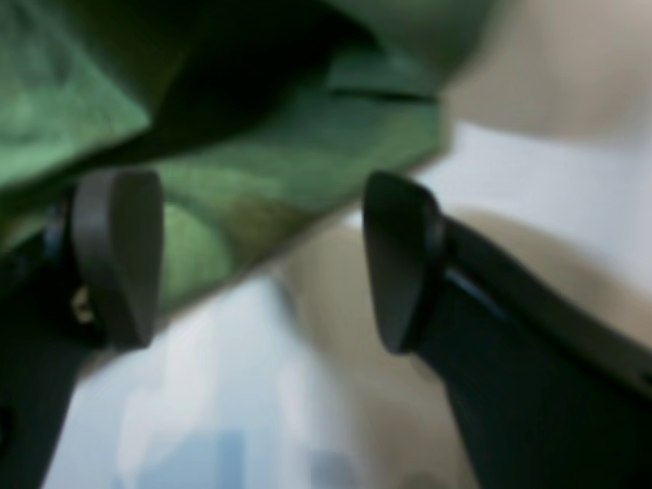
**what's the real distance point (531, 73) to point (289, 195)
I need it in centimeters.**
9.5 cm

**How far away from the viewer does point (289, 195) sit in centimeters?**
13.3 cm

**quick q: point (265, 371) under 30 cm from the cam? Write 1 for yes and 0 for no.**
1

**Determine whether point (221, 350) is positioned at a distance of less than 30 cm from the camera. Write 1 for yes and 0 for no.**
1

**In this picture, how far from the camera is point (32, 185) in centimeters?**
12.5 cm

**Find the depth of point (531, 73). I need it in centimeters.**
15.7 cm

